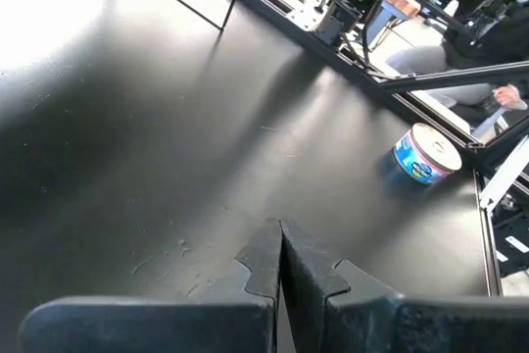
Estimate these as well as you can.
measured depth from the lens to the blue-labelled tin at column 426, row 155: 17 inches.
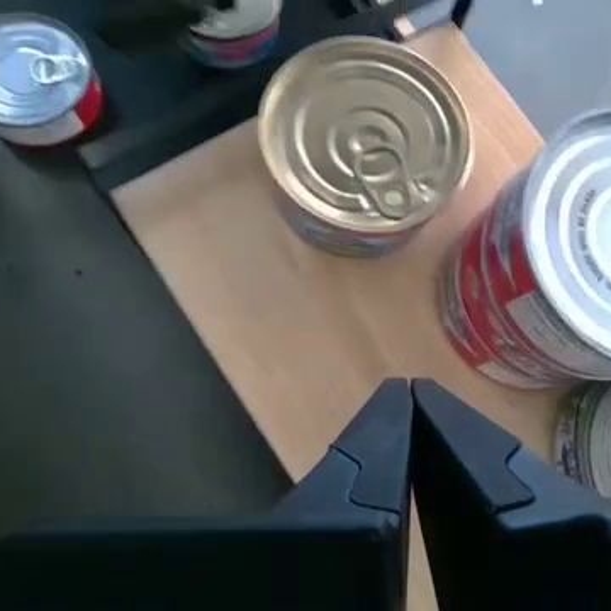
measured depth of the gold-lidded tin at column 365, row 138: 9 inches.
